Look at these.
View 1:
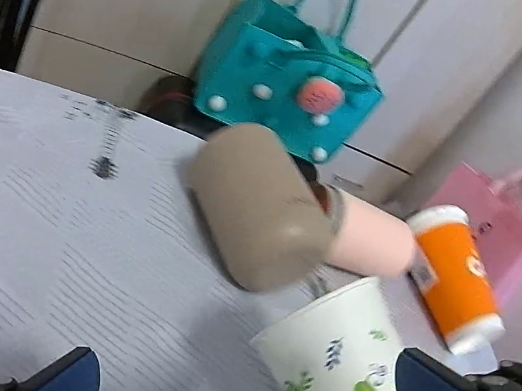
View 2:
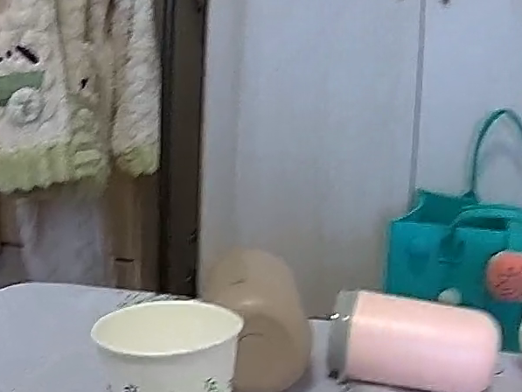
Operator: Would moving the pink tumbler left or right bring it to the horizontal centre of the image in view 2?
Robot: left
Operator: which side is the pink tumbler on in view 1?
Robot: right
